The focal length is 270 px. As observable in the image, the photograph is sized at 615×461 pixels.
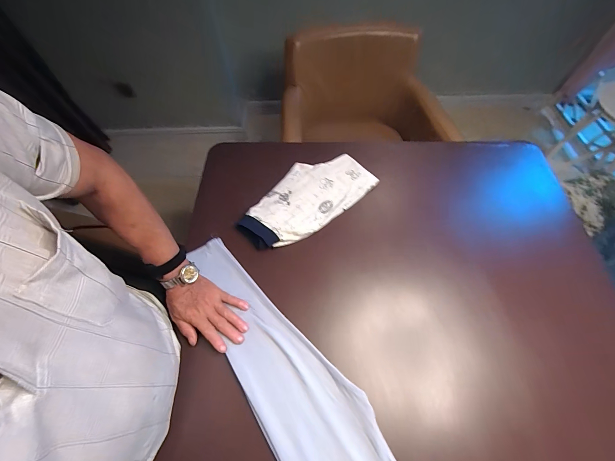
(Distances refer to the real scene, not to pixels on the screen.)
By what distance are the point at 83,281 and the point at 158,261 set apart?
0.248 metres

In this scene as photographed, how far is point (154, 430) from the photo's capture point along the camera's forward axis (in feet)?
1.242

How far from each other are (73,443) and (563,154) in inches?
102.14

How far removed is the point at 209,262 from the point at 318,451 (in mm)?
423

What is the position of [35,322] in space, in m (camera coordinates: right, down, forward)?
(-0.211, 0.071, 0.212)

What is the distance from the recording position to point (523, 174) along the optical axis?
0.885m

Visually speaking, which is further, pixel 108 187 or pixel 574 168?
pixel 574 168

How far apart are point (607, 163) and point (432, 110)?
1339 millimetres

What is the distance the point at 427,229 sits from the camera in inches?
42.25

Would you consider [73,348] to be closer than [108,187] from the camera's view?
Yes

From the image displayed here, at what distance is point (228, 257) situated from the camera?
62.4 cm

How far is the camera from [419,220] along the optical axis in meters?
1.067

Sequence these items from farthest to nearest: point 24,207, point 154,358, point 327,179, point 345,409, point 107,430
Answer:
point 327,179 > point 345,409 > point 154,358 > point 107,430 > point 24,207

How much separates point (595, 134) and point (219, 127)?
2.565m

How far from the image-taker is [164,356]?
407 millimetres

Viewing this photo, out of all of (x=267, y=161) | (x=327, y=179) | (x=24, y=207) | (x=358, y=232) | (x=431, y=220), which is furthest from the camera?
(x=358, y=232)

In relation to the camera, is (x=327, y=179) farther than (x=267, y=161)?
No

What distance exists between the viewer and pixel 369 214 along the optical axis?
43.96 inches

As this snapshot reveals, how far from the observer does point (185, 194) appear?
1.852 m

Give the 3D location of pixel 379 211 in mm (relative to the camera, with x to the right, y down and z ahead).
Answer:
(286, -76, 1085)

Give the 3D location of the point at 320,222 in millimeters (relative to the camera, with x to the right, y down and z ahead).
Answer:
(33, -19, 671)

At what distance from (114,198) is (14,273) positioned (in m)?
0.239

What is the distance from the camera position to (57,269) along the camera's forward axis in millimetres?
227
